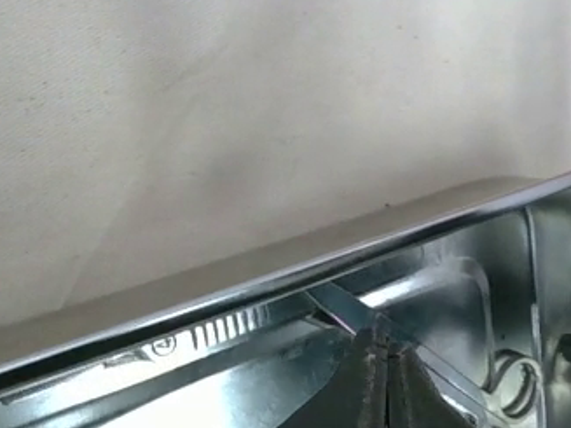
> Give me the range from the camera to the spot at (297, 189). Use cm. Leave out the unit.
19.1
> Does the spot at (556, 420) fall at a range of less than 54 cm from the camera? Return a boolean.
true
> Can you measure the spot at (297, 189) to the spot at (233, 262)? Use cm. Leave out the unit.
2.9
